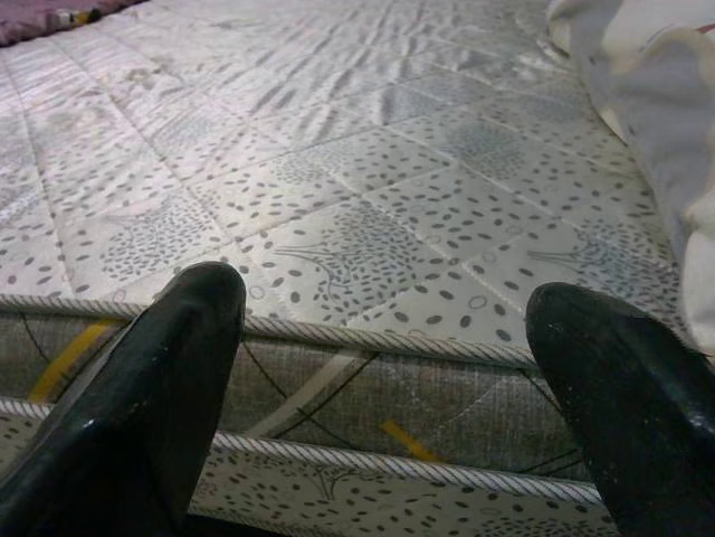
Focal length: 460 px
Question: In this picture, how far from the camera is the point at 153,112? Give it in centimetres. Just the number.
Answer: 52.7

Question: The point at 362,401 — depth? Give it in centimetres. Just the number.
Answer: 23.6

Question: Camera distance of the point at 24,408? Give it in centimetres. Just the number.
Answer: 28.7

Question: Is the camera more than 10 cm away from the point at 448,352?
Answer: yes

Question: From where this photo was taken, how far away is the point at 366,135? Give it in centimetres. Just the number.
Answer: 43.8

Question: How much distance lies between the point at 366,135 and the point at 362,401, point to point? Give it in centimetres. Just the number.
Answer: 28.2

